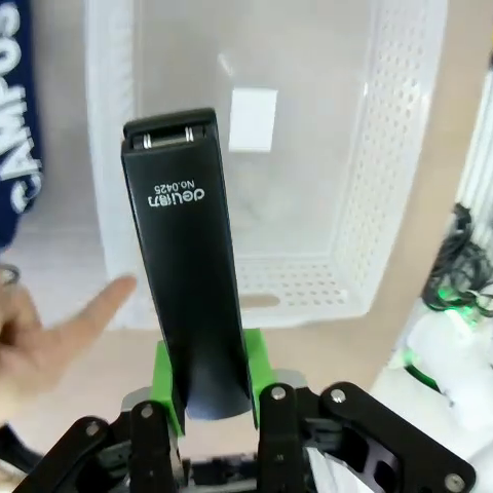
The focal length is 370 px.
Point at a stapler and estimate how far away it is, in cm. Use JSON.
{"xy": [184, 258], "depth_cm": 10.9}
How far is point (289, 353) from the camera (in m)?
0.448
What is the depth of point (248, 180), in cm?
31.0
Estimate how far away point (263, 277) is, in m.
0.338
